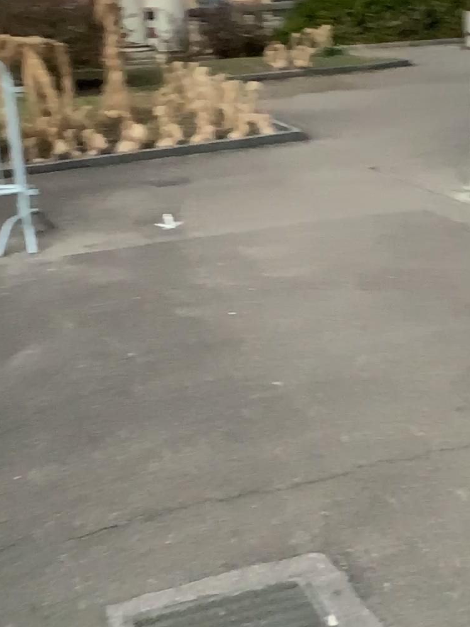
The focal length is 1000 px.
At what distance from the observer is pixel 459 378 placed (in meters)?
3.59

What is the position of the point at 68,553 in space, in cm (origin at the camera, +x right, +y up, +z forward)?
(-44, -63, 273)

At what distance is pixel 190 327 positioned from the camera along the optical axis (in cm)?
435

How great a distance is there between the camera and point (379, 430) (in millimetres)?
3265

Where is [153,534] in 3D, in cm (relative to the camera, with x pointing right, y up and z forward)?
(-22, -59, 278)

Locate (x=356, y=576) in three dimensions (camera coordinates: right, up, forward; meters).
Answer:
(0.29, -0.63, 2.53)

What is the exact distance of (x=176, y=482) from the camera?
3048mm

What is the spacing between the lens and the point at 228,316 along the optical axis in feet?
14.5

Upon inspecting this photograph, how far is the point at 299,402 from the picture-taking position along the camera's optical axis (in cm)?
354

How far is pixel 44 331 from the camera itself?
444 cm

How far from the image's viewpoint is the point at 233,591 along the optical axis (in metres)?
2.51

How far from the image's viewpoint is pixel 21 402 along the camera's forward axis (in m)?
3.71
